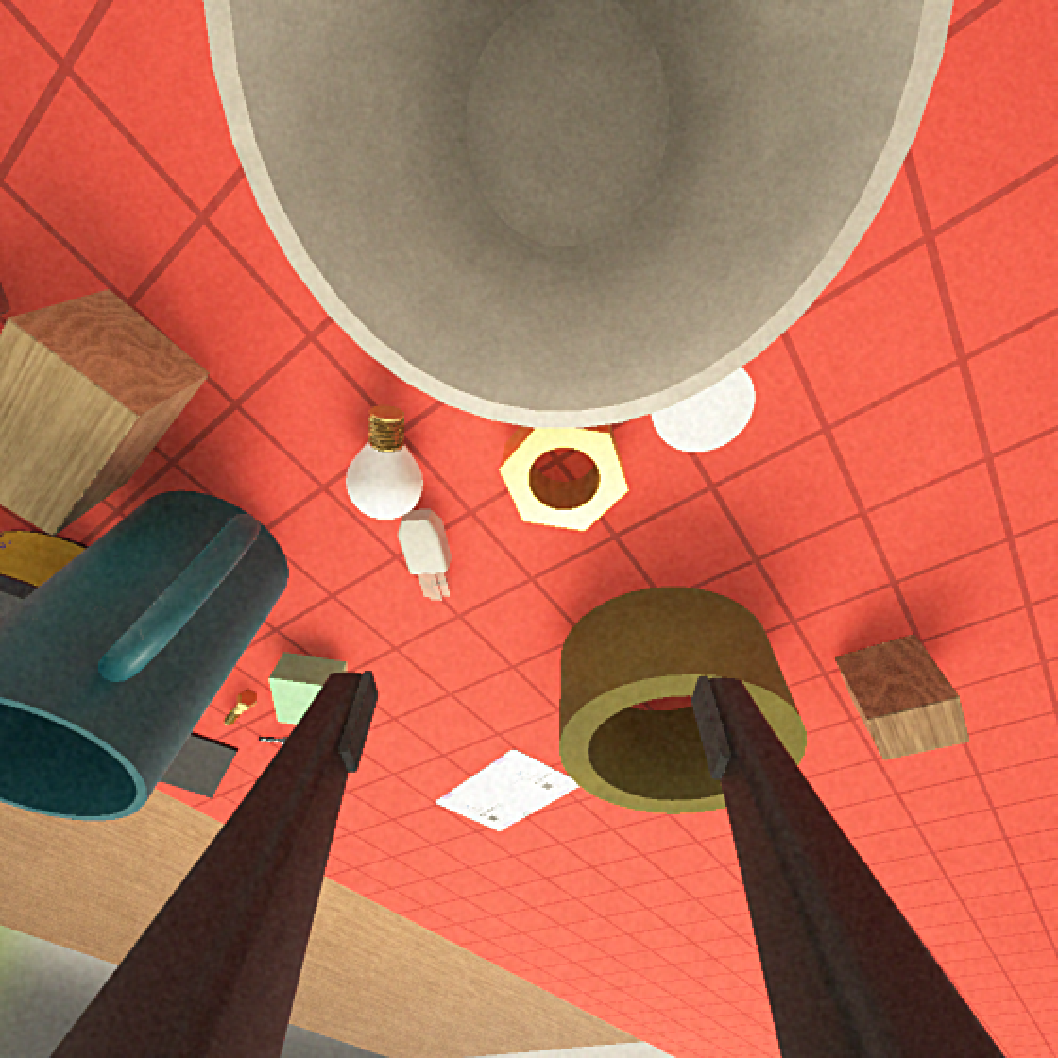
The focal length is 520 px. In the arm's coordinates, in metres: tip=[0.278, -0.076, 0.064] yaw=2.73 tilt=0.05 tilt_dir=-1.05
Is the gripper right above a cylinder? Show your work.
Cylinder: pixel (709, 414)
Where the gripper would land: (550, 446)
Offset right in the image ≈ 0.047 m
Offset up in the image ≈ 0.025 m
Image right, in the arm's axes = (cos(yaw), sin(yaw)) = (cos(2.73), sin(2.73)) = (-0.916, 0.400)
Image up, in the arm's axes = (-sin(yaw), cos(yaw)) = (-0.400, -0.916)
Move = offset right × image right + offset up × image up = 0.047 × (-0.916, 0.400) + 0.025 × (-0.400, -0.916) = (-0.053, -0.004) m
Goal = tip + move = (0.278, -0.076) + (-0.053, -0.004) = (0.225, -0.080) m
Length of the move = √((-0.053)² + (-0.004)²) = 0.053 m
Lined up (within 0.02 m)? 0.053 ≥ 0.02, so no
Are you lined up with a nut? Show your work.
Nut: pixel (563, 495)
Where the gripper would land: (550, 446)
Offset right in the image ≈ 0.005 m
Offset up in the image ≈ -0.015 m
Image right, in the arm's axes = (cos(yaw), sin(yaw)) = (cos(2.73), sin(2.73)) = (-0.916, 0.400)
Image up, in the arm's axes = (-sin(yaw), cos(yaw)) = (-0.400, -0.916)
Move = offset right × image right + offset up × image up = 0.005 × (-0.916, 0.400) + (-0.015) × (-0.400, -0.916) = (0.001, 0.016) m
Goal = tip + move = (0.278, -0.076) + (0.001, 0.016) = (0.279, -0.060) m
Length of the move = √(0.001² + 0.016²) = 0.016 m
Lined up (within 0.02 m)? 0.016 < 0.02, so yes
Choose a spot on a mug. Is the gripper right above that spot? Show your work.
Mug: pixel (99, 686)
Where the gripper would land: (550, 446)
Offset right in the image ≈ -0.125 m
Offset up in the image ≈ -0.036 m
Image right, in the arm's axes = (cos(yaw), sin(yaw)) = (cos(2.73), sin(2.73)) = (-0.916, 0.400)
Image up, in the arm's axes = (-sin(yaw), cos(yaw)) = (-0.400, -0.916)
Move = offset right × image right + offset up × image up = -0.125 × (-0.916, 0.400) + (-0.036) × (-0.400, -0.916) = (0.129, -0.017) m
Goal = tip + move = (0.278, -0.076) + (0.129, -0.017) = (0.407, -0.093) m
Length of the move = √(0.129² + (-0.017)²) = 0.130 m
Lined up (within 0.02 m)? 0.130 ≥ 0.02, so no
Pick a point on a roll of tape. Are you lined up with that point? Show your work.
Roll of tape: pixel (656, 664)
Where the gripper would land: (550, 446)
Offset right in the image ≈ 0.043 m
Offset up in the image ≈ -0.068 m
Image right, in the arm's axes = (cos(yaw), sin(yaw)) = (cos(2.73), sin(2.73)) = (-0.916, 0.400)
Image up, in the arm's axes = (-sin(yaw), cos(yaw)) = (-0.400, -0.916)
Move = offset right × image right + offset up × image up = 0.043 × (-0.916, 0.400) + (-0.068) × (-0.400, -0.916) = (-0.012, 0.079) m
Goal = tip + move = (0.278, -0.076) + (-0.012, 0.079) = (0.266, 0.003) m
Length of the move = √((-0.012)² + 0.079²) = 0.080 m
Lined up (within 0.02 m)? 0.080 ≥ 0.02, so no
